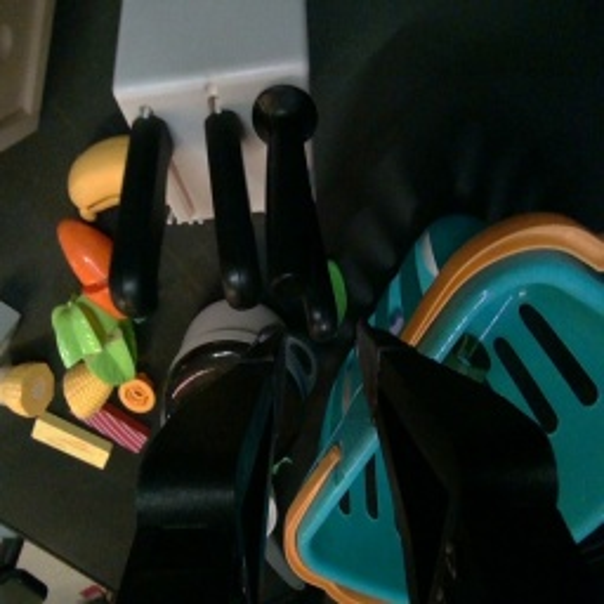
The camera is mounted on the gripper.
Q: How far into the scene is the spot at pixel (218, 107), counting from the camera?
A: It's about 14 cm away.
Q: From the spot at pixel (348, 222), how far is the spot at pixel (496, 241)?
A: roughly 14 cm
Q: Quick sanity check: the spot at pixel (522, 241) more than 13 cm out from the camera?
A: yes
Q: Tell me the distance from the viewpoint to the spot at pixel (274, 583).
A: Looks like 54 cm.
